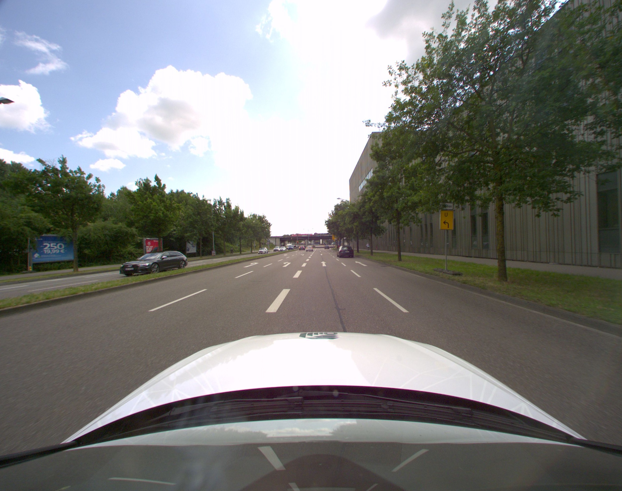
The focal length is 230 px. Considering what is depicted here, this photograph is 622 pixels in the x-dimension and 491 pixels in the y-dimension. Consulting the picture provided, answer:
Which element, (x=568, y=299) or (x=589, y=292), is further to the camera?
(x=589, y=292)

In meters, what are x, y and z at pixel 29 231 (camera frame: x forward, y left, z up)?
(20.37, 25.05, 1.08)

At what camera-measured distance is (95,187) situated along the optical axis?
19.5 metres

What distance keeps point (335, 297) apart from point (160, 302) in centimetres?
485

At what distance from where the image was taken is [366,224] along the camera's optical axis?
28.4 meters

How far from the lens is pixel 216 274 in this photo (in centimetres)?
1254

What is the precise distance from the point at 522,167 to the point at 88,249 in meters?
38.4

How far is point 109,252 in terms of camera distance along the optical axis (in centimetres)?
3093

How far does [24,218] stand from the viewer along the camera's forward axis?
73.3 ft

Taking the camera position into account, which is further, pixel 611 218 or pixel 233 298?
pixel 611 218

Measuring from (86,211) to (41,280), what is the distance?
6724 mm

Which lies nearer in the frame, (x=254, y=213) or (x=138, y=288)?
(x=138, y=288)

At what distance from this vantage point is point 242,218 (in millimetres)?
47156

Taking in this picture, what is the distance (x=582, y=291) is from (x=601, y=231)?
7.69 m

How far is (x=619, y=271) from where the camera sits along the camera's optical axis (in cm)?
941

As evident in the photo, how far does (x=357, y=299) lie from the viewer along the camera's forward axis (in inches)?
255

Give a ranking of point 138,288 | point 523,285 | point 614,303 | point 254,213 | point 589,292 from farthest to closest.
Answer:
point 254,213, point 138,288, point 523,285, point 589,292, point 614,303

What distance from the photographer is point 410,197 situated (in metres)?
15.1

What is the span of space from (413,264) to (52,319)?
15.7 metres

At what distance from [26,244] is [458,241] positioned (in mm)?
39957

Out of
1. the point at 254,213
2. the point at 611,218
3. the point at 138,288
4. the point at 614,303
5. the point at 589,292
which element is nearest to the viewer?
the point at 614,303

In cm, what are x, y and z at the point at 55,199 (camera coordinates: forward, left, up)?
(1782, 1992, 337)

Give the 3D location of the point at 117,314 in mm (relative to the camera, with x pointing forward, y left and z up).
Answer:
(5214, 4424, -1566)
